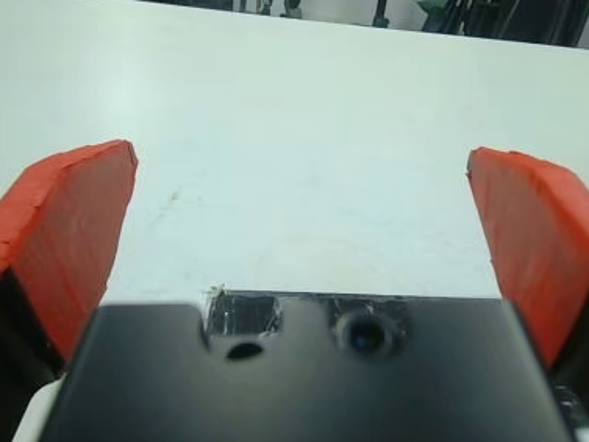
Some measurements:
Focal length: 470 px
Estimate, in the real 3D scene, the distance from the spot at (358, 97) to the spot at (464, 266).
around 22.2 cm
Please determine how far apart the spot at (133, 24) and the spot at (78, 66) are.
around 17.8 cm
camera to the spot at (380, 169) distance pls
around 28.0 cm
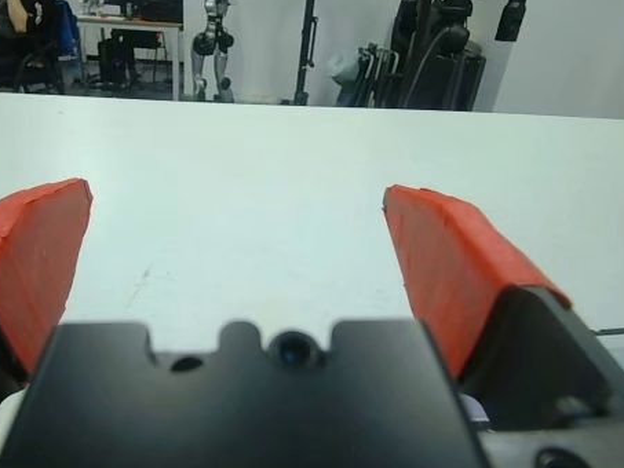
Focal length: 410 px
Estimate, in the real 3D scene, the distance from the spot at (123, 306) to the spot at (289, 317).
around 8.4 cm
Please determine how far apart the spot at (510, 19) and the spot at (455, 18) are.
around 24.4 cm
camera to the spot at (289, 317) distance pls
around 20.8 cm
